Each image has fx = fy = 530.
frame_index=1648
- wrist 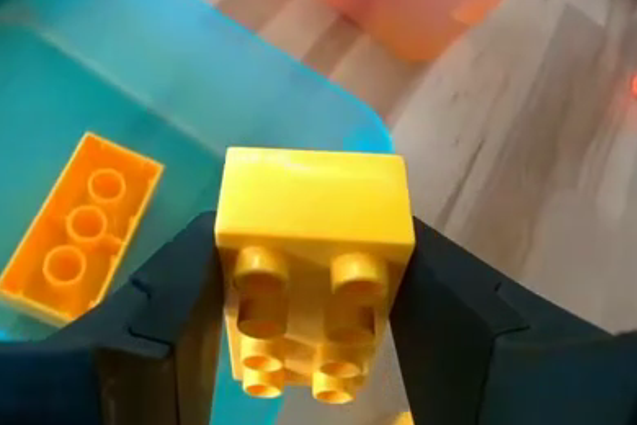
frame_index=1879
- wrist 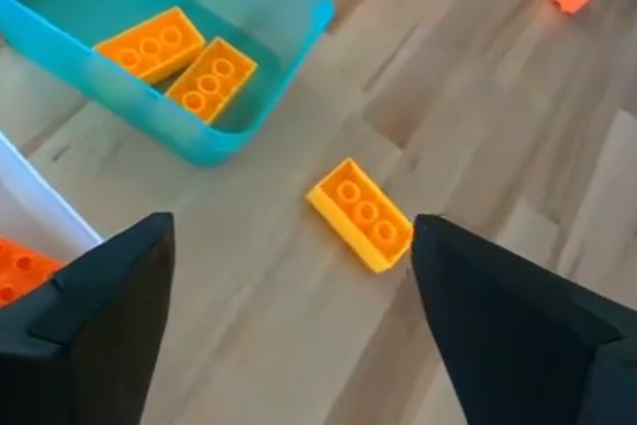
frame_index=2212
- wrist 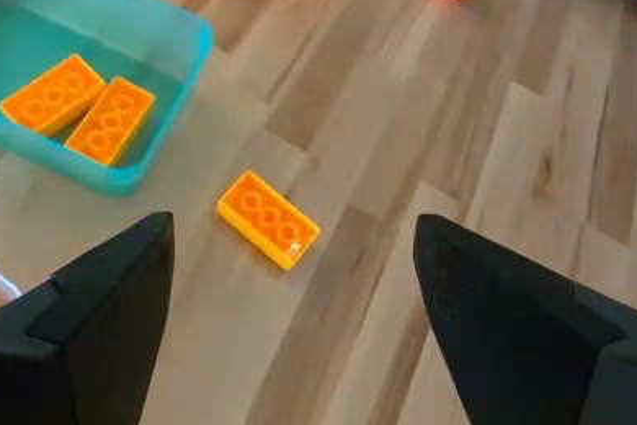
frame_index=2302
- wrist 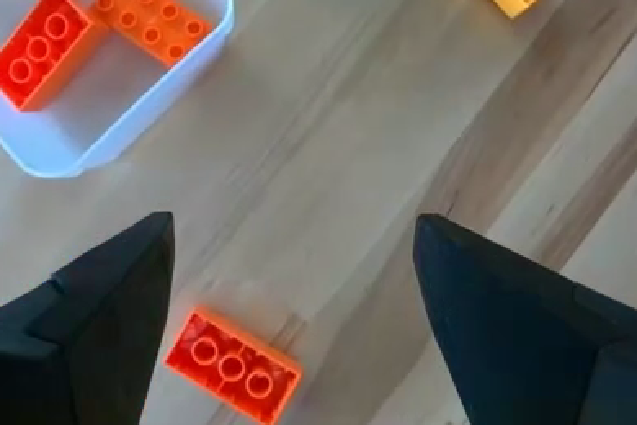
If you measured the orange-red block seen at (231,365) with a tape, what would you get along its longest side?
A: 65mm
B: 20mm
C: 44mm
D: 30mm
A
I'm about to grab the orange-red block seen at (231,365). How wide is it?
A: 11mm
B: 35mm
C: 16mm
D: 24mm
B
